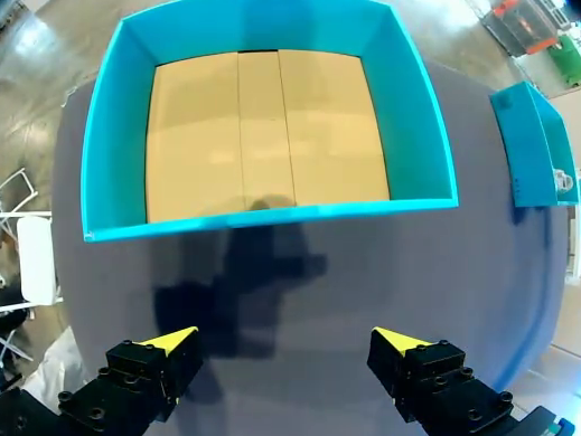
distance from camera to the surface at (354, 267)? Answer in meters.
0.330m.
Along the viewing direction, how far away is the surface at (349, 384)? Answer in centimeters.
32.3cm.
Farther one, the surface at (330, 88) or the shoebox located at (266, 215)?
The surface at (330, 88).
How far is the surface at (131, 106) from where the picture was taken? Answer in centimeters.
24.0cm.
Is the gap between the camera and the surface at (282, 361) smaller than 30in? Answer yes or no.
Yes.
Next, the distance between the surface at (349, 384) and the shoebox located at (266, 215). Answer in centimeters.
34.1cm.
